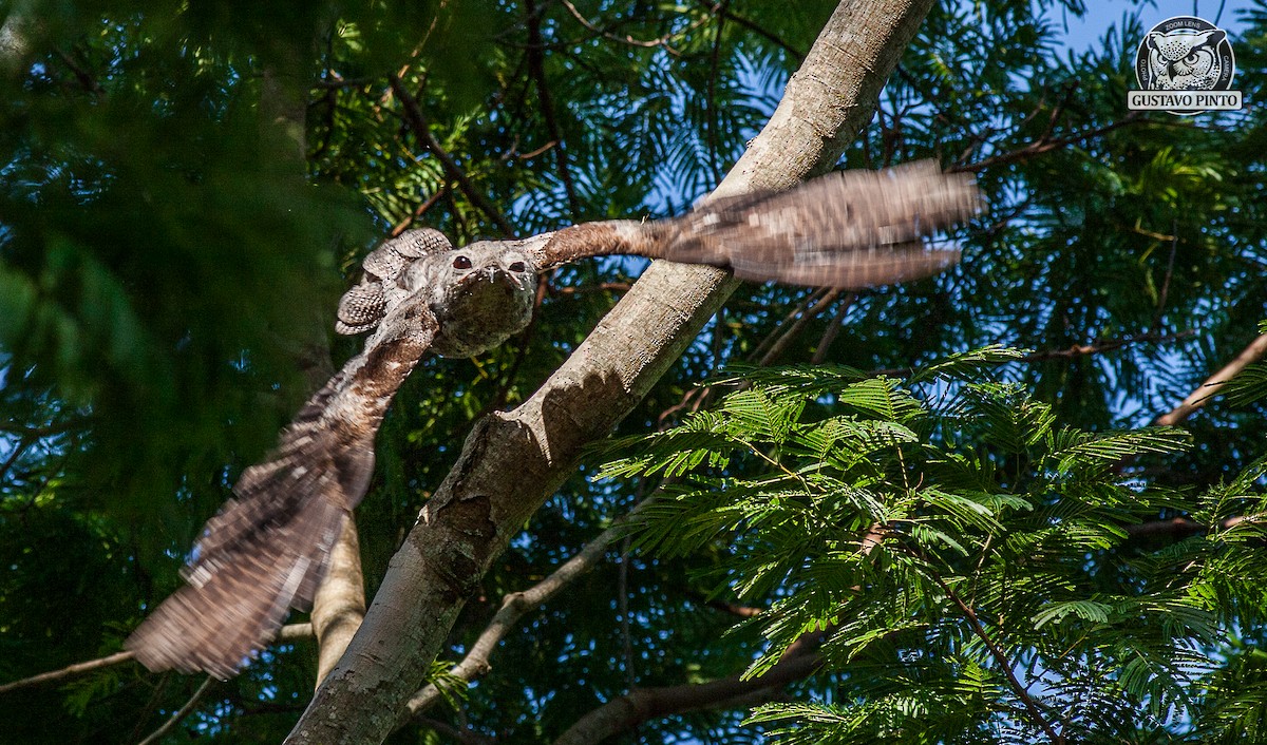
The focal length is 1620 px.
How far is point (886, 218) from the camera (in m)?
1.430
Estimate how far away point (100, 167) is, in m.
1.023
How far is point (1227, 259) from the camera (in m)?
2.244
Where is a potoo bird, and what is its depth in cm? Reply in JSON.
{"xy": [474, 321], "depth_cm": 154.6}
